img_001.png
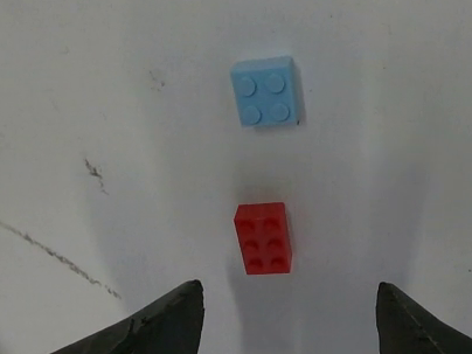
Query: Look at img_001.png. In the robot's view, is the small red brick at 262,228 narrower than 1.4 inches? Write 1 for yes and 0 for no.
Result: 1
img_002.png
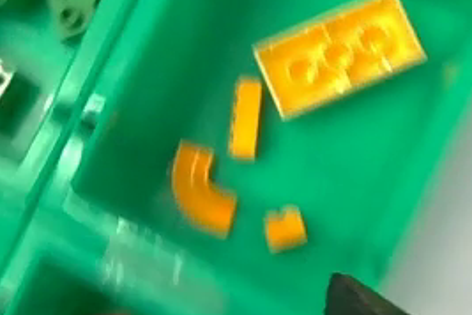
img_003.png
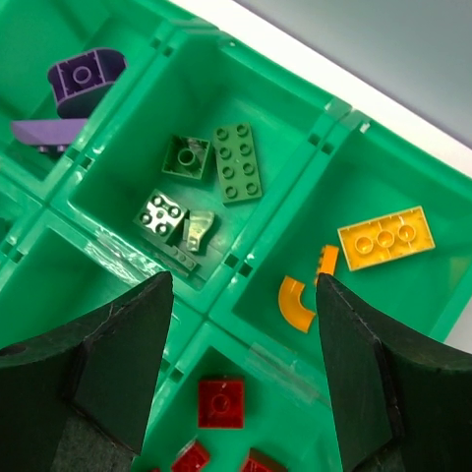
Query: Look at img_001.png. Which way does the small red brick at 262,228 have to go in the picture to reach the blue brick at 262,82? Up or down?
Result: Up.
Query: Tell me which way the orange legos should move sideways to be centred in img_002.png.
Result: Left.
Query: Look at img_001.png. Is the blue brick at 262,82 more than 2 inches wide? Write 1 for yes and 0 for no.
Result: 0
